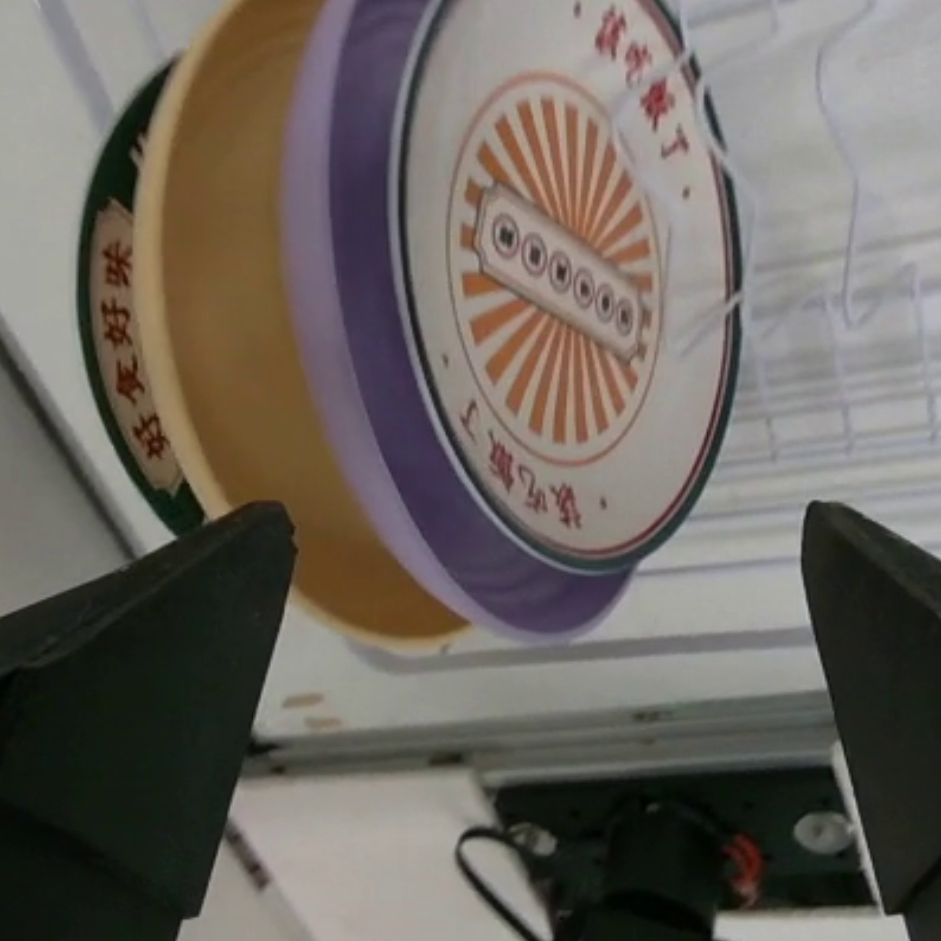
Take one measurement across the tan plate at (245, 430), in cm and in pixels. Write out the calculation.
Actual size: about 14.2 cm
Edge pixels: (220, 15), (328, 620)
Size in pixels = sqrt((328 - 220)^2 + (620 - 15)^2) = 615 px
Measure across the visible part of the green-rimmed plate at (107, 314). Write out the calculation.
Actual size: about 9.7 cm
Edge pixels: (119, 116), (145, 499)
Size in pixels = sqrt((145 - 119)^2 + (499 - 116)^2) = 384 px
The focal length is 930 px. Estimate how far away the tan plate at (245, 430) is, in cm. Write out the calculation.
Distance = focal length * actual size / size in pixels = 930 * 14.2 / 615 = 21.5 cm
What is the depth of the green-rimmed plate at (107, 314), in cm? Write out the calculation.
Distance = focal length * actual size / size in pixels = 930 * 9.7 / 384 = 23.5 cm
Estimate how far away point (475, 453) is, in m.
0.221
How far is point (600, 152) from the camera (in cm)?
28.5
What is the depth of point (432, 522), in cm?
19.9
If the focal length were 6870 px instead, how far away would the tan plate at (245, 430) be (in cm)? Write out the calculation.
Distance = focal length * actual size / size in pixels = 6870 * 14.2 / 615 = 158.6 cm
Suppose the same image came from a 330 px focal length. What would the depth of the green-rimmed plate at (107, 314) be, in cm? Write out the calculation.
Distance = focal length * actual size / size in pixels = 330 * 9.7 / 384 = 8.3 cm
